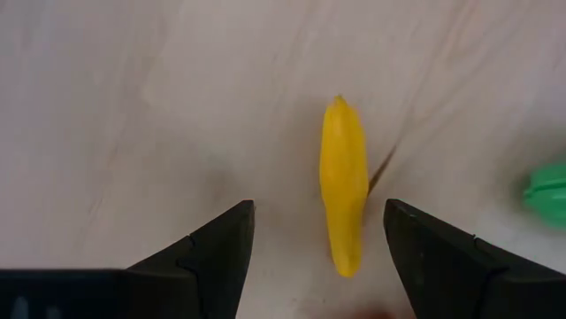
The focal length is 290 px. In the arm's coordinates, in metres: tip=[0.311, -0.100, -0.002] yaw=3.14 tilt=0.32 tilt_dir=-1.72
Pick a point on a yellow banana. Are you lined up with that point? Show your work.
Yellow banana: pixel (342, 149)
Going straight down, the gripper lands at: (310, 210)
Error right in the image ≈ 0.009 m
Error up in the image ≈ 0.024 m
Image right, in the arm's axes = (cos(yaw), sin(yaw)) = (cos(3.14), sin(3.14)) = (-1.000, 0.002)
Image up, in the arm's axes = (-sin(yaw), cos(yaw)) = (-0.002, -1.000)
Move = error right * image right + error up * image up = 0.009 * (-1.000, 0.002) + 0.024 * (-0.002, -1.000) = (-0.009, -0.024) m
New position = tip + move = (0.311, -0.100) + (-0.009, -0.024) = (0.302, -0.124) m
Distance to move = sqrt((-0.009)^2 + (-0.024)^2) = 0.026 m
Lined up (within 0.02 m)? 0.026 >= 0.02, so no
